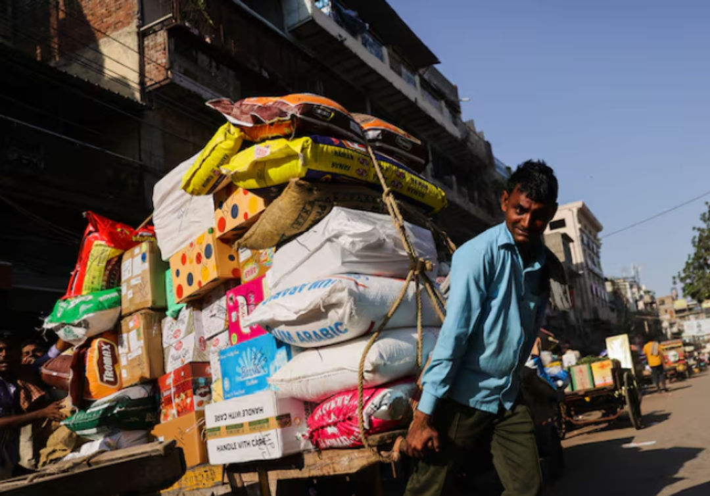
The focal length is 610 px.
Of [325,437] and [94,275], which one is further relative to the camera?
[94,275]

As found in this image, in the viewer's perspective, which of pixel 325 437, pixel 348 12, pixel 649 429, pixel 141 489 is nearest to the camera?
pixel 141 489

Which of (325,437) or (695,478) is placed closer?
(325,437)

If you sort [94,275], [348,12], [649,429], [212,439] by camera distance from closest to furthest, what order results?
[212,439], [94,275], [649,429], [348,12]

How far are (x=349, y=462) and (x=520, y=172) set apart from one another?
1.38 m

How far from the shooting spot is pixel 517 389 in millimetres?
2203

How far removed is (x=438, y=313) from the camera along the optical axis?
113 inches

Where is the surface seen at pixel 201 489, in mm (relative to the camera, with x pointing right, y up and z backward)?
(-851, -1336, -3361)

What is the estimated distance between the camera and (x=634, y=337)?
50.5 m

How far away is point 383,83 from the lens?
61.9ft

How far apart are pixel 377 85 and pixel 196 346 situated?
52.6ft

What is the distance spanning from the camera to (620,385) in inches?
329

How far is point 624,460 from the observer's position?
5.84m

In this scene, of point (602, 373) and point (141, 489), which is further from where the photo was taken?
point (602, 373)

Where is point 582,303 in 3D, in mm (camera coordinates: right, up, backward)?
(16642, -4070, -44406)

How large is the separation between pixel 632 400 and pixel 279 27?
12737 mm

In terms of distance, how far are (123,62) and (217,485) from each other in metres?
11.5

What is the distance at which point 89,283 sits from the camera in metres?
4.82

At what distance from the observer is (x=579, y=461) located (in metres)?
6.20

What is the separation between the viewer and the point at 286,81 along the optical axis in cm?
1524

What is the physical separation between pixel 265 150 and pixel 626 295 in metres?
70.1

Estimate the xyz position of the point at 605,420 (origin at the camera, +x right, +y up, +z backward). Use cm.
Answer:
(328, -226, -794)

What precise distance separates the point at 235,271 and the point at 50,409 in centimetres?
163
